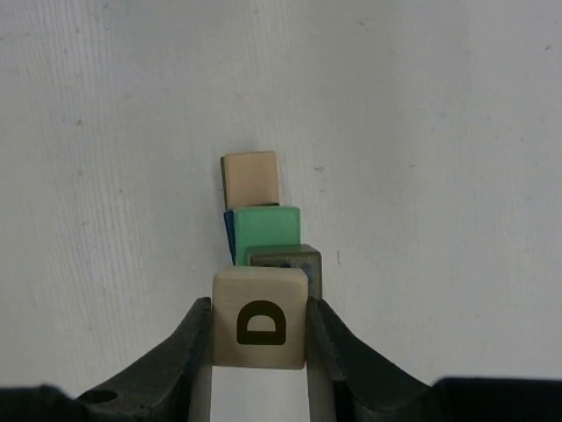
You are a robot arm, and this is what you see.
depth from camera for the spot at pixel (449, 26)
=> That's 31.8 cm.
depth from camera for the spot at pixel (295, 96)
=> That's 30.7 cm.
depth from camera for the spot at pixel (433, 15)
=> That's 31.6 cm.
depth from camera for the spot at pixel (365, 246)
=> That's 31.8 cm.
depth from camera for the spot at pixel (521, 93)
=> That's 32.6 cm.
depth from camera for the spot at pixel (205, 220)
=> That's 30.3 cm.
